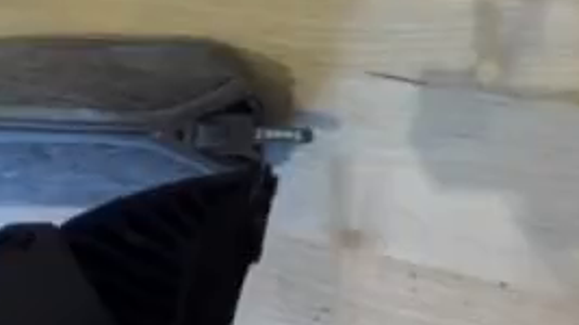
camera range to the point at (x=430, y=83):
38.5 centimetres
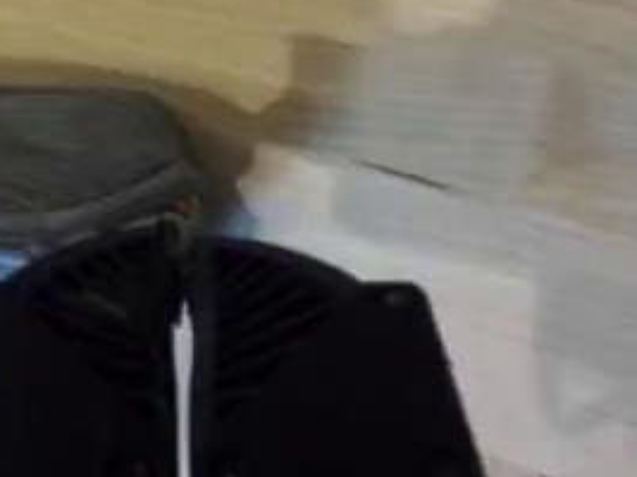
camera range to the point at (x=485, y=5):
26.1 centimetres
